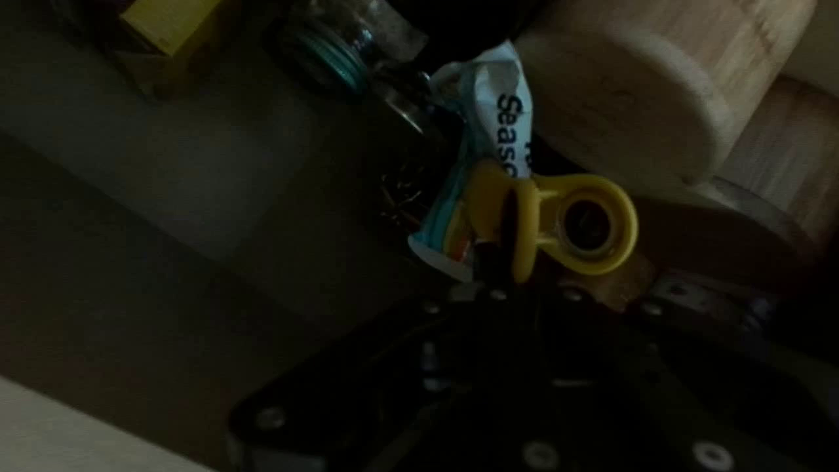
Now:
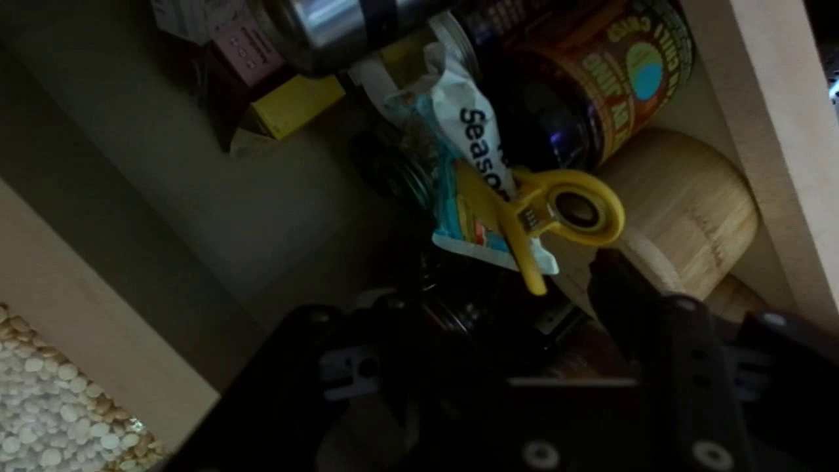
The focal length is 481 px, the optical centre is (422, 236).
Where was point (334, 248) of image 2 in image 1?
[308, 181]
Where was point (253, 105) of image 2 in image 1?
[123, 17]
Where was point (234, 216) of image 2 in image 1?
[181, 169]
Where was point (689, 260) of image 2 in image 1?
[723, 51]
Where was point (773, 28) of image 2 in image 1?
out of view
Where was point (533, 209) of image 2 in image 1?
moved
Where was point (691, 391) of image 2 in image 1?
on the gripper
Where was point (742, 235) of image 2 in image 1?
[800, 0]
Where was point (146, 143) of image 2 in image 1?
[51, 108]
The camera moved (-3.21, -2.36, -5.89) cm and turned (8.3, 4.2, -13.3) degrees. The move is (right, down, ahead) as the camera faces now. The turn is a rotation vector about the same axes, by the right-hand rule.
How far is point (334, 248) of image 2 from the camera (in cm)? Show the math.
Match in image 1: (308, 181)
Lens distortion: small
Without the rotation = (308, 181) rotated by (-8.3, -4.2, 13.3) degrees = (280, 221)
Shift in x = 280 - 334 = -54 px
Pixels from centre = 280 - 422 = -142 px
Depth = (focal length × move right - pixels from centre × move ahead) / shift = (481 × (-3.21) - (-142) × (-5.89)) / (-54) = (-1544.01 - 836.38) / (-54) = -2380.39 / (-54) = 44.1 cm
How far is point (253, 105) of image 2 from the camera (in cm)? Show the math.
Match in image 1: (123, 17)
Lens distortion: small
Without the rotation = (123, 17) rotated by (-8.3, -4.2, 13.3) degrees = (144, 24)
Shift in x = 144 - 253 = -109 px
Pixels from centre = 144 - 422 = -278 px
Depth = (focal length × move right - pixels from centre × move ahead) / shift = (481 × (-3.21) - (-278) × (-5.89)) / (-109) = (-1544.01 - 1637.42) / (-109) = -3181.43 / (-109) = 29.2 cm
